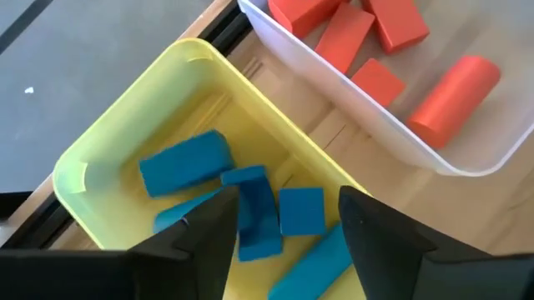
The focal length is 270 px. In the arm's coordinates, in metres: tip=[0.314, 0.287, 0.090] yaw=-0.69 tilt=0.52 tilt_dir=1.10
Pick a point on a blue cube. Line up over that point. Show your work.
Blue cube: pixel (301, 200)
Spot straight below the gripper: (298, 198)
Gap right in the picture: about 0.003 m
Gap up in the picture: about -0.002 m
Picture right, in the arm's axes = (cos(yaw), sin(yaw)) = (cos(-0.69), sin(-0.69)) = (0.771, -0.637)
Picture up, in the arm's axes = (-sin(yaw), cos(yaw)) = (0.637, 0.771)
Move = gap right * picture right + gap up * picture up = 0.003 * (0.771, -0.637) + (-0.002) * (0.637, 0.771) = (0.001, -0.003) m
Goal = tip + move = (0.314, 0.287) + (0.001, -0.003) = (0.315, 0.284) m
Distance to move = sqrt(0.001^2 + (-0.003)^2) = 0.003 m
Lined up already (within 0.02 m)? 0.003 < 0.02, so yes
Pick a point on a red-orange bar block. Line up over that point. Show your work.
Red-orange bar block: pixel (379, 82)
Spot straight below the gripper: (298, 198)
Gap right in the picture: about 0.056 m
Gap up in the picture: about 0.075 m
Picture right, in the arm's axes = (cos(yaw), sin(yaw)) = (cos(-0.69), sin(-0.69)) = (0.771, -0.637)
Picture up, in the arm's axes = (-sin(yaw), cos(yaw)) = (0.637, 0.771)
Move = gap right * picture right + gap up * picture up = 0.056 * (0.771, -0.637) + 0.075 * (0.637, 0.771) = (0.091, 0.022) m
Goal = tip + move = (0.314, 0.287) + (0.091, 0.022) = (0.405, 0.309) m
Distance to move = sqrt(0.091^2 + 0.022^2) = 0.094 m
Lined up already (within 0.02 m)? 0.094 >= 0.02, so no
